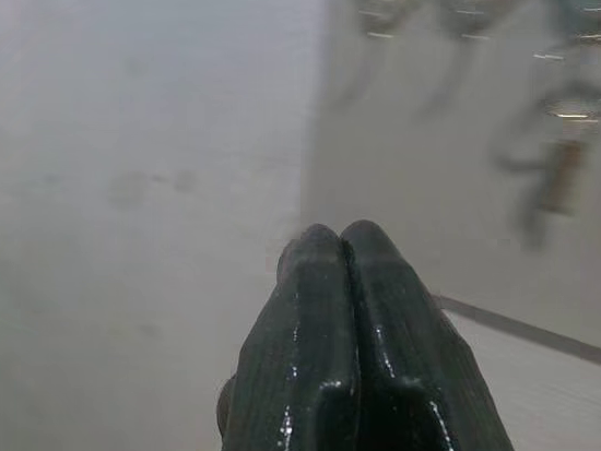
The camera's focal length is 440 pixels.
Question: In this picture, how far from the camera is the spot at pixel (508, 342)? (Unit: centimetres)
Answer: I'd estimate 28 cm.

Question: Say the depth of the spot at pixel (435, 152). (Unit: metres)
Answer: 0.28 m from the camera.

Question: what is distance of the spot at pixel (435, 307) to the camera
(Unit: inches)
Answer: Approximately 3 in.

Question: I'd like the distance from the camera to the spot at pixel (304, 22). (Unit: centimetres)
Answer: It's roughly 33 cm from the lens.

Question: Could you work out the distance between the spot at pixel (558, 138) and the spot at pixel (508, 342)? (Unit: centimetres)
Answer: It's about 13 cm.

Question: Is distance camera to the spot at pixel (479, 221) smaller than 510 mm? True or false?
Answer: True.

